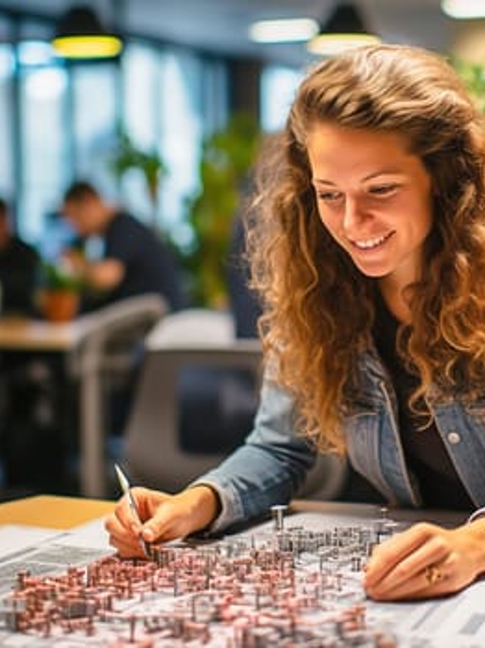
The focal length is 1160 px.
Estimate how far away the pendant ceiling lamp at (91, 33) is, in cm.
598.8
